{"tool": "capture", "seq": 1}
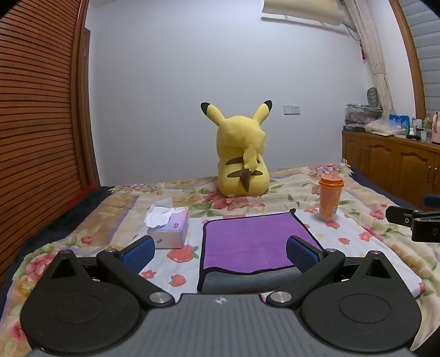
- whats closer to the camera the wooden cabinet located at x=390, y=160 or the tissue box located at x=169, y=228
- The tissue box.
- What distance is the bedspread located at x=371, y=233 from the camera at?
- 48.5 cm.
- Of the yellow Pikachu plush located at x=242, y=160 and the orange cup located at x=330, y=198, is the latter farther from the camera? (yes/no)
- No.
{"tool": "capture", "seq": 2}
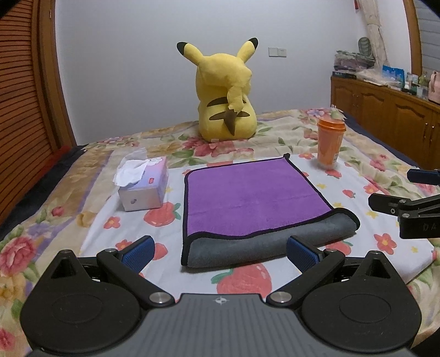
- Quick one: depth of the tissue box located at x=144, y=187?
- 39.2 cm.
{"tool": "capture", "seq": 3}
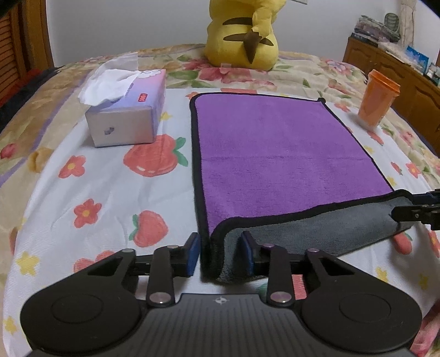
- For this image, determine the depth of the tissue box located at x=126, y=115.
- 21.0 cm.
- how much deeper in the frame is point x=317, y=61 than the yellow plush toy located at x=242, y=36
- 29.6 cm.
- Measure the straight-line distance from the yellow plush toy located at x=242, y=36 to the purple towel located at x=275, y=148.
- 42.0 cm.
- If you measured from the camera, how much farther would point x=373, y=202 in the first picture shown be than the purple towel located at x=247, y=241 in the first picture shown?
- 18.0 cm.
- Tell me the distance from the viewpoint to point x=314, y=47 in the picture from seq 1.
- 154.0 cm.
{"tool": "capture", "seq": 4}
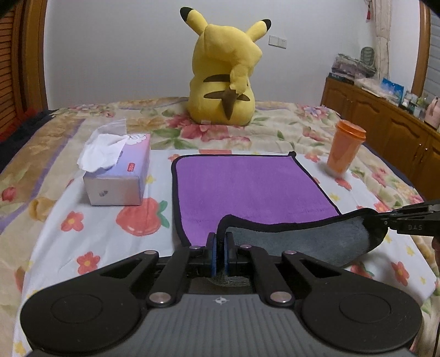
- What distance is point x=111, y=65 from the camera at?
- 116.3 cm.
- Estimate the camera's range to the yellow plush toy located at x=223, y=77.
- 57.1 cm.
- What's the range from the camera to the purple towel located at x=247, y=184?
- 36.7 cm.
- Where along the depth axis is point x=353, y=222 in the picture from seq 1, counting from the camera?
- 54.3 cm.
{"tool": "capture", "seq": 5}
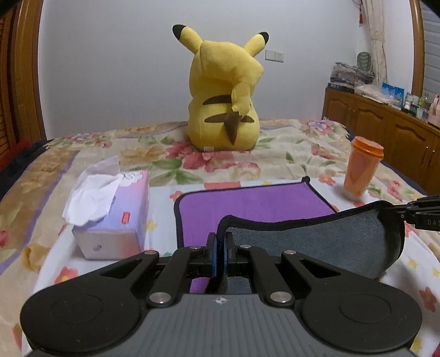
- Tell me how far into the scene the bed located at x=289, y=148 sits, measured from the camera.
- 67.0 cm.
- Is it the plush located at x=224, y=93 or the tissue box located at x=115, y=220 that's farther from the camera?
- The plush.
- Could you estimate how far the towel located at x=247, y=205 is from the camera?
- 35.5 cm.
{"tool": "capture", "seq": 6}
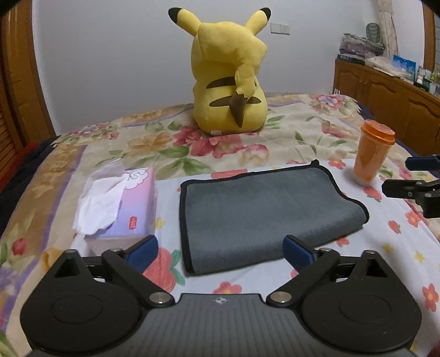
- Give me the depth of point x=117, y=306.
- 5.0 cm.
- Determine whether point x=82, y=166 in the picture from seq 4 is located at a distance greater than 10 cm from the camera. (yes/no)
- Yes.
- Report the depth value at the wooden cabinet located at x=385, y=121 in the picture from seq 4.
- 104.4 cm.
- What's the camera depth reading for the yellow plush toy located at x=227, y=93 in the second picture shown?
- 68.7 cm.
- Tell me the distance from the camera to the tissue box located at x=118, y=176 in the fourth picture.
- 25.8 cm.
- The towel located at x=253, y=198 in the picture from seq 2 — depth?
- 41.8 cm.
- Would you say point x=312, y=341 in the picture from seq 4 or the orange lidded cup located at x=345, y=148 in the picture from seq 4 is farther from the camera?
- The orange lidded cup located at x=345, y=148 in the picture from seq 4.
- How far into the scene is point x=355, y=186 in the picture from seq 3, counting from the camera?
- 22.8 cm.
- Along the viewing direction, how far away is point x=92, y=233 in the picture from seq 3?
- 15.8 cm.
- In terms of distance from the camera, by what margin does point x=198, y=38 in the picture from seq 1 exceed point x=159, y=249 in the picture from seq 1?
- 98.8 cm.
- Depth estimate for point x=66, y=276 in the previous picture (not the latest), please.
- 19.1 cm.
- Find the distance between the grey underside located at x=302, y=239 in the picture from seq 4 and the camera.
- 21.7 cm.
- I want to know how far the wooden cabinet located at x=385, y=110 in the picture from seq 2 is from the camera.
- 105.4 cm.
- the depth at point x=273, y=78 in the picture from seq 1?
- 164.4 cm.
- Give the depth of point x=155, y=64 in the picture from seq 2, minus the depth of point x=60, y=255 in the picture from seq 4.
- 117.0 cm.
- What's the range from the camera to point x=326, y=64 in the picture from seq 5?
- 145.0 cm.
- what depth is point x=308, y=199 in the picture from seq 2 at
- 39.9 cm.
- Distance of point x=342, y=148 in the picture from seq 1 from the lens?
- 185.4 cm.
